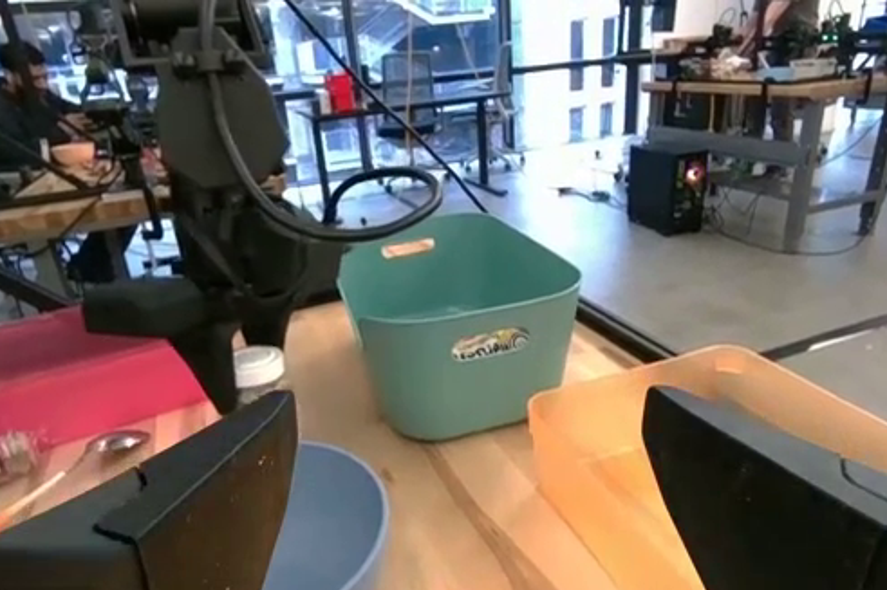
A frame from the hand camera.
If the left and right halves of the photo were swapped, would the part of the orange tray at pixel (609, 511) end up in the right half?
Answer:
no
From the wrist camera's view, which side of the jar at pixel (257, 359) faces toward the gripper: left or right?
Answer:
right
